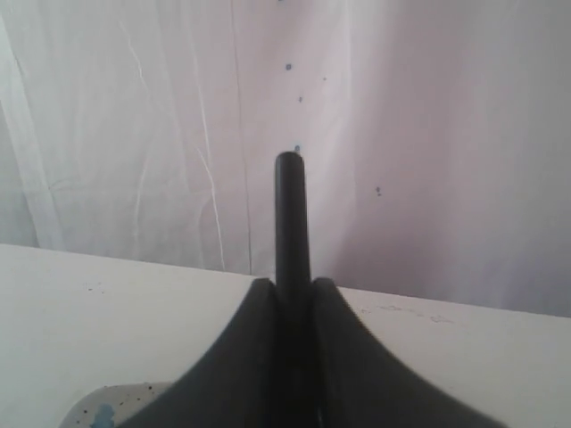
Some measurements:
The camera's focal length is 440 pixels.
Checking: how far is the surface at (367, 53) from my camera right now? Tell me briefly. 51 cm from the camera.
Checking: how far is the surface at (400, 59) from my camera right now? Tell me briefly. 50 cm from the camera.
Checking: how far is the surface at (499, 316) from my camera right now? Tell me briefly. 44 cm from the camera.
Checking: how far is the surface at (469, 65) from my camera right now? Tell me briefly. 48 cm from the camera.
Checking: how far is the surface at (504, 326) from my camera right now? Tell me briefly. 43 cm from the camera.
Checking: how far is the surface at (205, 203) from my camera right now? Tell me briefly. 67 cm from the camera.
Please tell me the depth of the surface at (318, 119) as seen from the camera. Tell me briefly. Looks like 56 cm.
